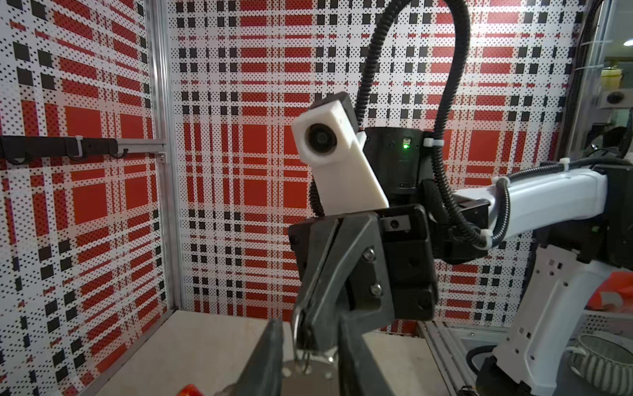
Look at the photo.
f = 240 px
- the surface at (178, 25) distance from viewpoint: 61.5 centimeters
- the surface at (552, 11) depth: 55.5 centimeters
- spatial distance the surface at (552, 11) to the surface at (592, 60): 13.5 centimeters
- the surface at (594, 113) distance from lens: 56.4 centimeters
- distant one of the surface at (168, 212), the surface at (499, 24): the surface at (168, 212)
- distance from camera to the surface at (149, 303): 67.5 centimeters
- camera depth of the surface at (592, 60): 54.3 centimeters
